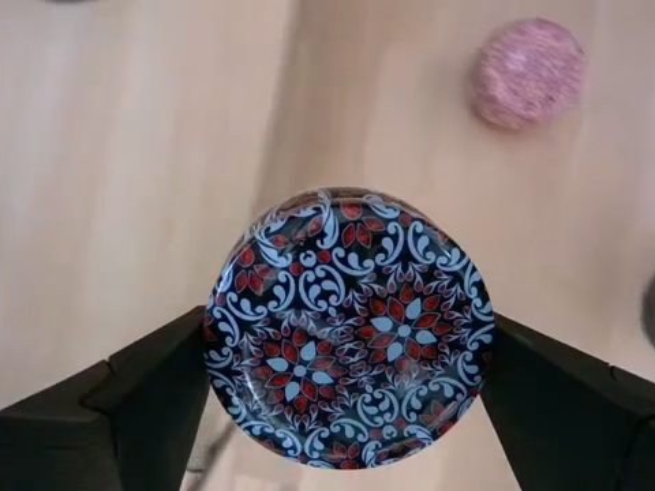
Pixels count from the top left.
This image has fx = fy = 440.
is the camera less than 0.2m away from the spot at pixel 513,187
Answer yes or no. No
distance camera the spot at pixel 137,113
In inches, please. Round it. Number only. 7
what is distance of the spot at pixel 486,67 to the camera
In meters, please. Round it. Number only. 0.28
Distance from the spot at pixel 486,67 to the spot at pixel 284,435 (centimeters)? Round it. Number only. 27
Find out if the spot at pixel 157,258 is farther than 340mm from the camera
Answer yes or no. No
